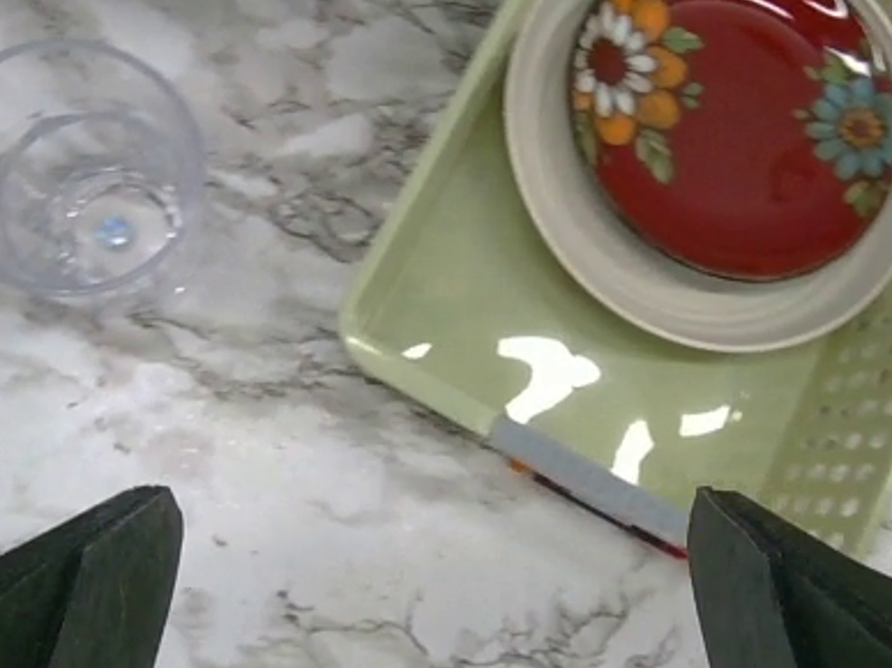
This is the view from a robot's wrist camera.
Compared with the spot now at the image centre, does the red plate at column 729, row 84 slip out of the picture later or earlier when the camera turns right?
Later
If someone blew on the red plate at column 729, row 84 from the side facing away from the middle of the photo, which way would it drift in the image, right or left?
Left
